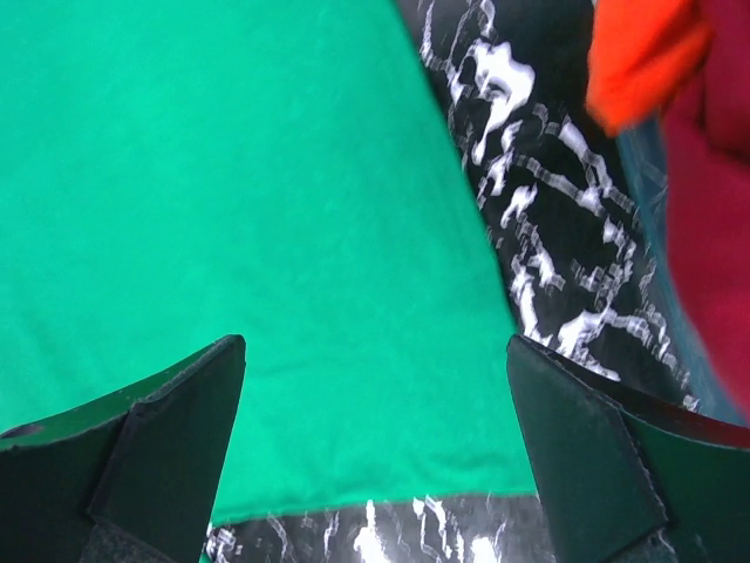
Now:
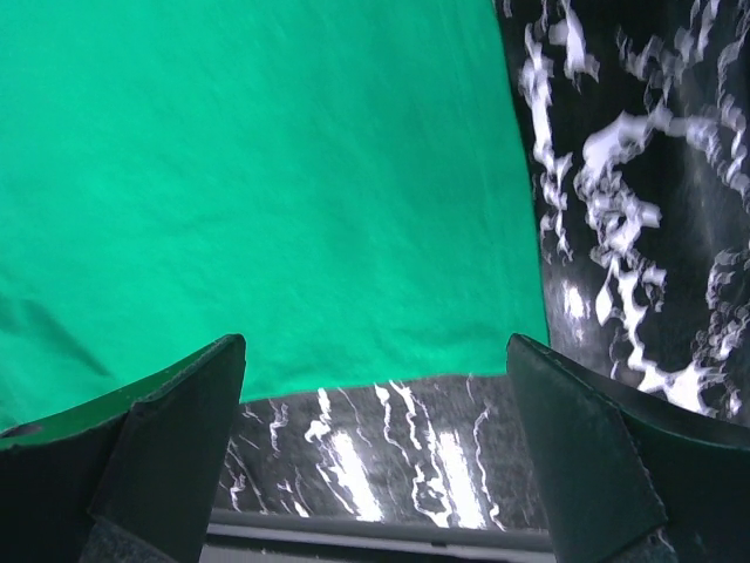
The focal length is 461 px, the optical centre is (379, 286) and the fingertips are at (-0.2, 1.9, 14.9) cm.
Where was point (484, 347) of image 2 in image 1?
[498, 471]
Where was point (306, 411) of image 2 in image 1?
[355, 521]
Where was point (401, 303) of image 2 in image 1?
[433, 435]
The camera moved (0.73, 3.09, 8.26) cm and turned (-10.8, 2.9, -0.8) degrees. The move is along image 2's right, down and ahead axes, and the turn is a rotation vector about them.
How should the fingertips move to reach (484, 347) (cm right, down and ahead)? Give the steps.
In image 1: (498, 471)
Lens distortion: small
With the camera's turn undone = (498, 471) rotated by (10.8, -2.9, 0.8) degrees = (466, 376)
Parallax in y = 376 - 347 = 29 px
Pixels from centre = 376 - 286 = 90 px
Depth = (focal length · move down - pixels from centre · move ahead) / parallax = (461 · 3.09 - 90 · 8.26) / 29 = (1424.49 - 743.4) / 29 = 681.09 / 29 = 23.5 cm
Right of the camera = (x - centre x) · depth / focal length = (484 - 379) · 23.5 / 461 = 5.4 cm
Down from the camera = (y - centre y) · depth / focal length = (347 - 286) · 23.5 / 461 = 3.1 cm
Offset = (right, down, depth) - fingertips = (5.4, 3.1, 23.5) - (-0.2, 1.9, 14.9) = (5.6, 1.2, 8.6) cm
Between the fingers? no
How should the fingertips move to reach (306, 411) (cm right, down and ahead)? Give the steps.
In image 1: (355, 521)
Lens distortion: small
With the camera's turn undone = (355, 521) rotated by (10.8, -2.9, 0.8) degrees = (332, 420)
Parallax in x = 332 - 306 = 26 px
Pixels from centre = 332 - 379 = -47 px
Depth = (focal length · move right - pixels from centre · move ahead) / parallax = (461 · 0.73 - (-47) · 8.26) / 26 = (336.53 - (-388.22)) / 26 = 724.75 / 26 = 27.9 cm
Right of the camera = (x - centre x) · depth / focal length = (306 - 379) · 27.9 / 461 = -4.4 cm
Down from the camera = (y - centre y) · depth / focal length = (411 - 286) · 27.9 / 461 = 7.6 cm
Offset = (right, down, depth) - fingertips = (-4.4, 7.6, 27.9) - (-0.2, 1.9, 14.9) = (-4.2, 5.7, 13.0) cm
Between the fingers? no
